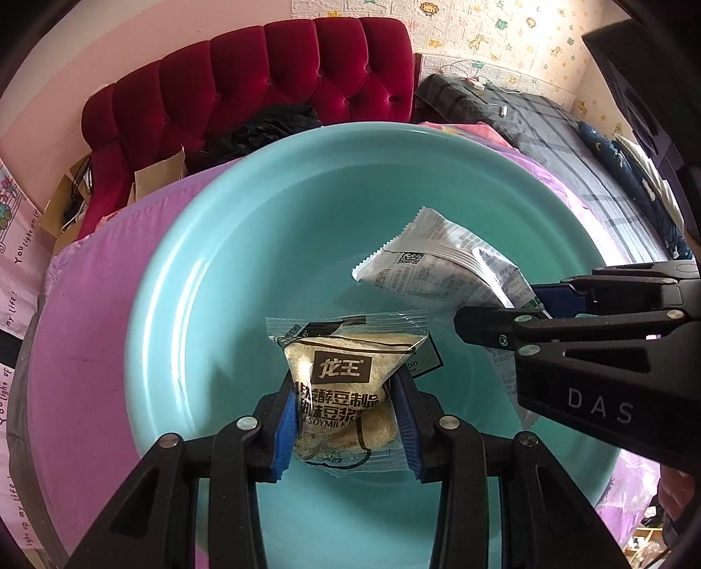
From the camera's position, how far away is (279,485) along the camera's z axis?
12.1 centimetres

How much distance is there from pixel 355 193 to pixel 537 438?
175mm

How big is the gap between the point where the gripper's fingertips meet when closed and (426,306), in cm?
5.5

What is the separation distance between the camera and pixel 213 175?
0.26 metres

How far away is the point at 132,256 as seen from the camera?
0.21 m

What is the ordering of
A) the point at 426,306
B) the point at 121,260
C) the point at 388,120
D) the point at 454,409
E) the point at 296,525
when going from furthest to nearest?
the point at 388,120, the point at 121,260, the point at 454,409, the point at 426,306, the point at 296,525

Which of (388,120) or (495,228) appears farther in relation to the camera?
(388,120)

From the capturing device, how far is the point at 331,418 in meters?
0.10

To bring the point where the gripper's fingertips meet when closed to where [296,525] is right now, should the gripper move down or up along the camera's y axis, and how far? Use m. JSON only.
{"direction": "down", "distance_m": 0.070}

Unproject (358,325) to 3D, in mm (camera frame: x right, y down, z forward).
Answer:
(6, 11, 125)

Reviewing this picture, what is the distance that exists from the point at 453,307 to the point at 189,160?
3.055 ft

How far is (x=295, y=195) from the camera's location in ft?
0.53

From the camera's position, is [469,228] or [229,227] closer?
[229,227]

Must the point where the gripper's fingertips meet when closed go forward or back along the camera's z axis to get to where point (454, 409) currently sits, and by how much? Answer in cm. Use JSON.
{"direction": "forward", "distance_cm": 3.6}

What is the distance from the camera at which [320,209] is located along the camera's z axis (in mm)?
175

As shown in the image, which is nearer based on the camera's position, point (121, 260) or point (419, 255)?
point (419, 255)

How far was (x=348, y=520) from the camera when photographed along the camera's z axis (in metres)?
0.11

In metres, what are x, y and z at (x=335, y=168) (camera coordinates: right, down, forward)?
(-0.007, -0.089, 0.162)

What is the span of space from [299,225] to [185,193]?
0.18m

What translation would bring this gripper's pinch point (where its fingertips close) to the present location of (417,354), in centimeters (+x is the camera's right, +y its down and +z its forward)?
(5.1, 0.2, 5.4)

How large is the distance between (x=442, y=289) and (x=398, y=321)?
27mm

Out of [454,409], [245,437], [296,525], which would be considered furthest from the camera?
[454,409]

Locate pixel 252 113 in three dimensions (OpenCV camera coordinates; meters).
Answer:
(-0.308, -0.624, 0.687)

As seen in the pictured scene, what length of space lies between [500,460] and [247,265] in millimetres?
160

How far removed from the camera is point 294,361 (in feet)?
0.36

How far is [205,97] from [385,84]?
0.64 meters

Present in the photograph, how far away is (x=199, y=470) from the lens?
2.44 inches
